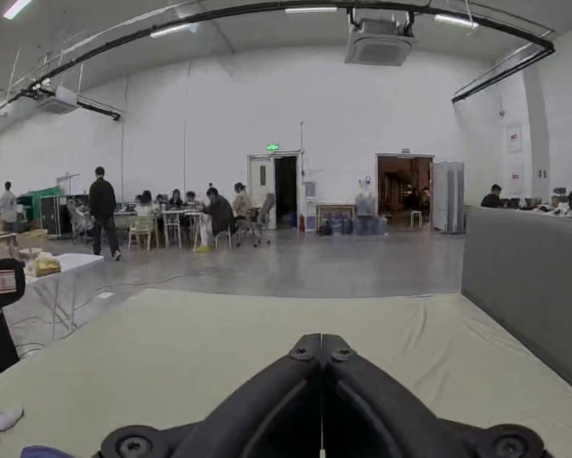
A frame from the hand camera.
3D distance between the surface at column 381, row 87 and the surface at column 280, row 134 ... 312 centimetres.
viewer distance to the surface at column 338, row 179 ... 698 centimetres.
camera range to the surface at column 280, row 134 ... 703 centimetres.
depth reading for the surface at column 515, row 262 ... 82 centimetres.
deeper of the surface at column 121, row 184 and the surface at column 433, row 24 ... The surface at column 121, row 184.
viewer distance to the surface at column 381, row 87 ... 648 centimetres.
the surface at column 233, row 175 depth from viewpoint ... 733 centimetres.
